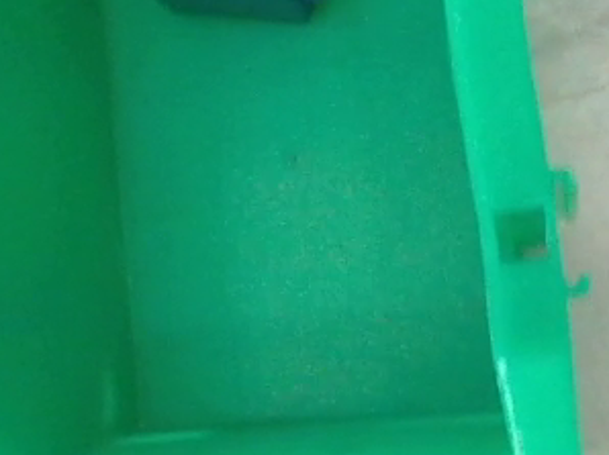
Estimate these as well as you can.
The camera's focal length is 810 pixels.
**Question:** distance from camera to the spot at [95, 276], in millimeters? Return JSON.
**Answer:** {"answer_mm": 188}

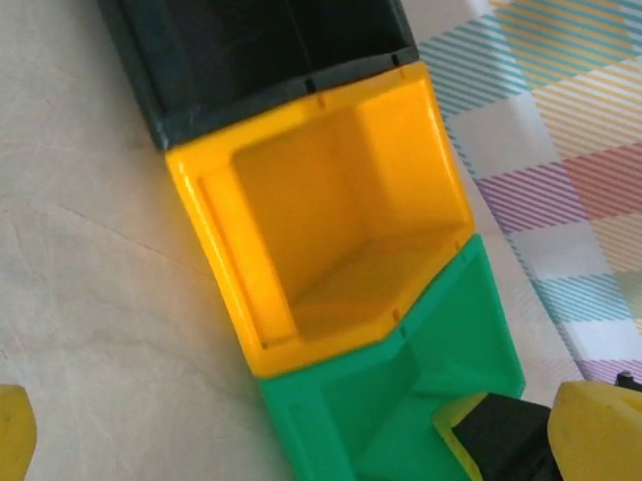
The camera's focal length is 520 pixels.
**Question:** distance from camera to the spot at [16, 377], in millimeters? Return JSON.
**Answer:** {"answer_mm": 202}

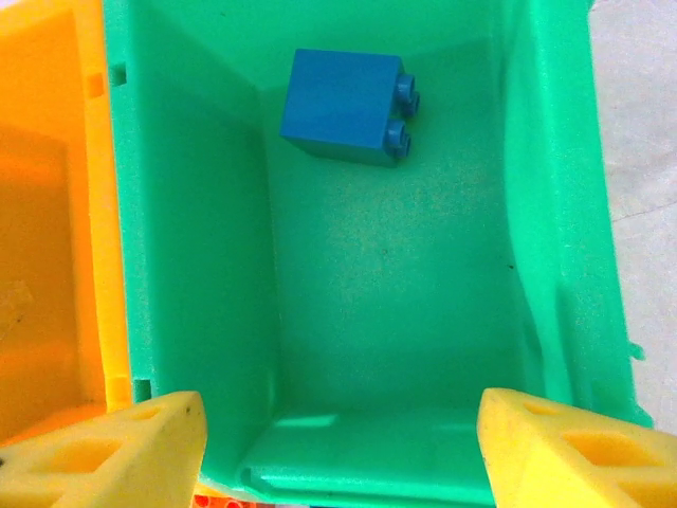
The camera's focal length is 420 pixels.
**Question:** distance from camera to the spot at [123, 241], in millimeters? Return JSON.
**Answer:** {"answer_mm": 113}

